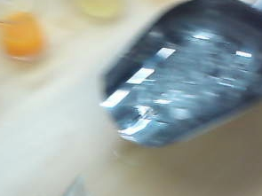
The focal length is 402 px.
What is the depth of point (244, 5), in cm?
36.5
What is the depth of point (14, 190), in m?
0.346
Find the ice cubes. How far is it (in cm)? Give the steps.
Location: (191, 72)
Opposite edges: (115, 116), (250, 50)
Size in pixels = sqrt((250 - 115)**2 + (116 - 50)**2) = 150 px
Actual size ~ 12.9 cm
Distance = focal length * actual size / size in pixels = 402 * 12.9 / 150 = 34.6 cm
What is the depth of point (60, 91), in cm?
41.2
